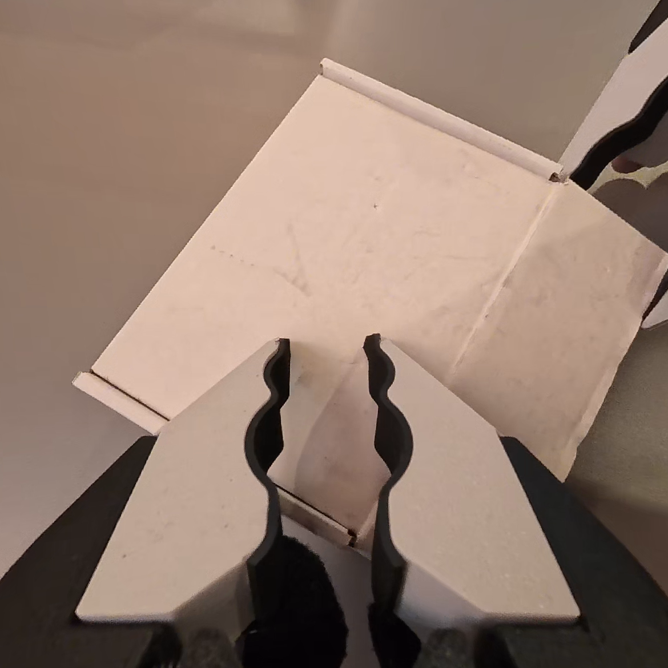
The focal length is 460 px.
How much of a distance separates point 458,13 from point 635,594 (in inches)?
12.36

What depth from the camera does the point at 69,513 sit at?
0.241ft

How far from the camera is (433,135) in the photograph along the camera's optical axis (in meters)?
0.184

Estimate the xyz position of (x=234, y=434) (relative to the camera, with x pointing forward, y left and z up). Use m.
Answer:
(0.093, 0.020, -0.021)

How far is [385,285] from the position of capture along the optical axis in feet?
0.528

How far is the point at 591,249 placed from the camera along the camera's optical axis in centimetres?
17.1

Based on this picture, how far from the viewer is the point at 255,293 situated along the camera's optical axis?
0.528ft

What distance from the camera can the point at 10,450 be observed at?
0.193 meters

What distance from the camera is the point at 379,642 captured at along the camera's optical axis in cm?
16.0

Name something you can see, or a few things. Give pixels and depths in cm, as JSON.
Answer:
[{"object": "white mailer box", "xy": [377, 249], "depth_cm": 16.6}]

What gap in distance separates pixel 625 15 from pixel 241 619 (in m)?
0.355

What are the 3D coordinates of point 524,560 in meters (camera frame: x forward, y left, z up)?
(0.065, -0.029, -0.034)

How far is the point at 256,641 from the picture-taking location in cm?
16.1
